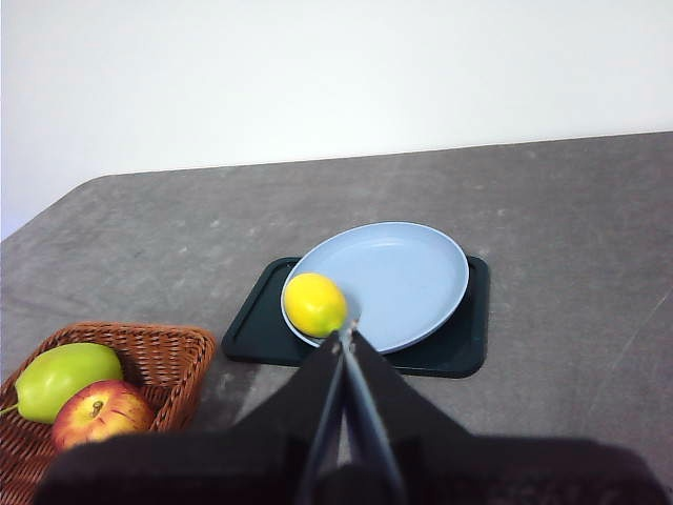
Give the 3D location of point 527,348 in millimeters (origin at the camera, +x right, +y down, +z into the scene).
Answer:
(162, 87, 424)

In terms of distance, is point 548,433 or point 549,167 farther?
point 549,167

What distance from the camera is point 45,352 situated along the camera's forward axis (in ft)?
1.427

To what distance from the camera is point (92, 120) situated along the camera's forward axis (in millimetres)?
939

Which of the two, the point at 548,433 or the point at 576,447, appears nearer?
the point at 576,447

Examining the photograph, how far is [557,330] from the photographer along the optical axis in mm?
433

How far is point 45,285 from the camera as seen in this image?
69.3 centimetres

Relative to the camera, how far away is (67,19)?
82.4 cm

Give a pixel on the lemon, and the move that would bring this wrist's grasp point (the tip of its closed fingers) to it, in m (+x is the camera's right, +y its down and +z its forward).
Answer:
[314,303], offset (-0.029, 0.024, 0.318)

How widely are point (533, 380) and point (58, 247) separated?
747 millimetres

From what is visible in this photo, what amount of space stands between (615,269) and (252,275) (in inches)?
16.13

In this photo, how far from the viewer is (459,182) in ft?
2.236

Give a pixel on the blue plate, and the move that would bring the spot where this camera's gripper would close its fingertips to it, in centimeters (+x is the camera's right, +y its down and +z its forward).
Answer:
(410, 276), offset (7.2, 0.2, 38.4)

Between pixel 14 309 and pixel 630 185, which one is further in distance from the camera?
pixel 14 309

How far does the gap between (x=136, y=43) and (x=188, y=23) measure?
0.115 metres

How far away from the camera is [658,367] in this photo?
38.2 cm

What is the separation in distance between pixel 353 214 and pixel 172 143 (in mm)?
452

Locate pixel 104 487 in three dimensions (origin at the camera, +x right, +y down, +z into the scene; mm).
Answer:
(-26, 26, 52)

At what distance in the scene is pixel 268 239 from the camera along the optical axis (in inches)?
26.26
